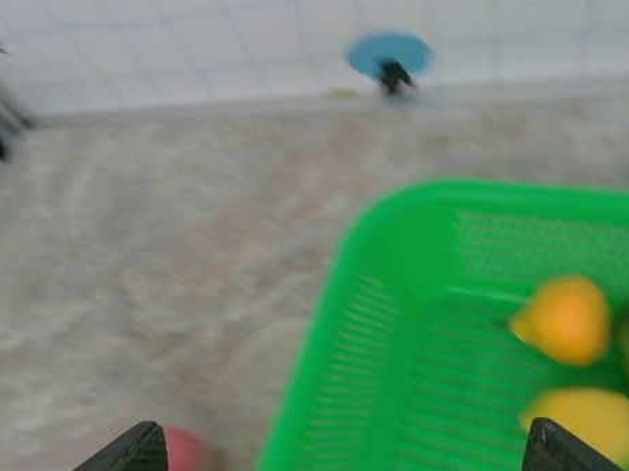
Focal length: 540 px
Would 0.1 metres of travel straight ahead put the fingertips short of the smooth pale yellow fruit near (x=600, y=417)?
yes
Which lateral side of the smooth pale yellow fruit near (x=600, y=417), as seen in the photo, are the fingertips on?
left
